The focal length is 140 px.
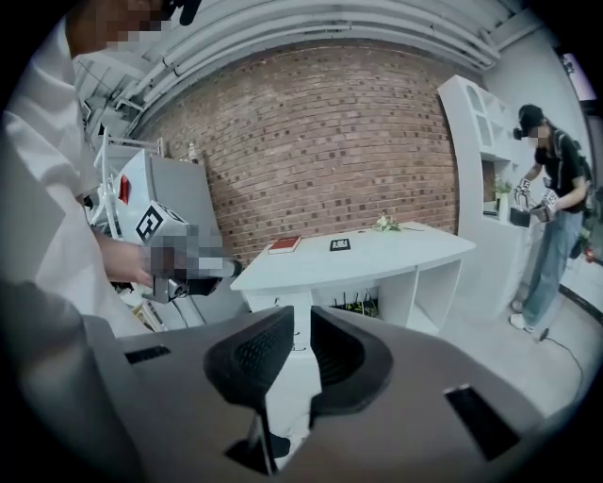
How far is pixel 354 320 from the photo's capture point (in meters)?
0.08

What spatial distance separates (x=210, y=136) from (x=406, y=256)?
161.0cm

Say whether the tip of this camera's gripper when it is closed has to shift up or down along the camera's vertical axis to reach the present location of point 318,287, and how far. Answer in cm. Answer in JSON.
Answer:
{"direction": "down", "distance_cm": 13.8}

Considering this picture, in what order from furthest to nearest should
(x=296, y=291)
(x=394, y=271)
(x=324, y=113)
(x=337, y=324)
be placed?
(x=324, y=113), (x=296, y=291), (x=394, y=271), (x=337, y=324)

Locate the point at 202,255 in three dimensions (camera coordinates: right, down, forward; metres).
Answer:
(-0.148, 0.023, 0.184)

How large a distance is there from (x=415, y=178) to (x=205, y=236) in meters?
1.69

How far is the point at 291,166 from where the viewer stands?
980 millimetres

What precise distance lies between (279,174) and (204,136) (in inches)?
30.98

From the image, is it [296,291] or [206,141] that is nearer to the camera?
[296,291]

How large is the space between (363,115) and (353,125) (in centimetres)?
12.5

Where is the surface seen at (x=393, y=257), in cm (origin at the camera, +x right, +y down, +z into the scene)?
(40.6, 7.9, 57.4)

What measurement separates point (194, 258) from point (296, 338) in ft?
2.54

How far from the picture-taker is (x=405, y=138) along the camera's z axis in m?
0.84

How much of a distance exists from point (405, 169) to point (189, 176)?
1599 mm

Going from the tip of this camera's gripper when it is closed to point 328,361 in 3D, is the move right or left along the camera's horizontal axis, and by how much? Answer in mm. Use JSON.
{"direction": "right", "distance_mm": 25}

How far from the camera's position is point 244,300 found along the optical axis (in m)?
1.32

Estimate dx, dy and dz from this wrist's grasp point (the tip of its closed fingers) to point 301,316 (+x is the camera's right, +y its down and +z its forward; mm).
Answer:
(0, 332, 557)

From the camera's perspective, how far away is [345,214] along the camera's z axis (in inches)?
41.28

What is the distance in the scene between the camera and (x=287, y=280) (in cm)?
57.6

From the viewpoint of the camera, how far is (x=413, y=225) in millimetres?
912

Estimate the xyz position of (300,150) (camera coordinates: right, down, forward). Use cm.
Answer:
(-1.8, -64.7, 94.2)

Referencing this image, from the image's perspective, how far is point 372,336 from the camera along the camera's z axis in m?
0.06

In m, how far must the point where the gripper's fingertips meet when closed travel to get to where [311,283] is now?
0.46

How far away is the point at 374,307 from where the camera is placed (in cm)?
113.8

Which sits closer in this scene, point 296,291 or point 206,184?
point 296,291

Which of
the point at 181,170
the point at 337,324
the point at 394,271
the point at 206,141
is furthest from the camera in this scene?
the point at 206,141

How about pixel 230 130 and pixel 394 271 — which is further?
pixel 230 130
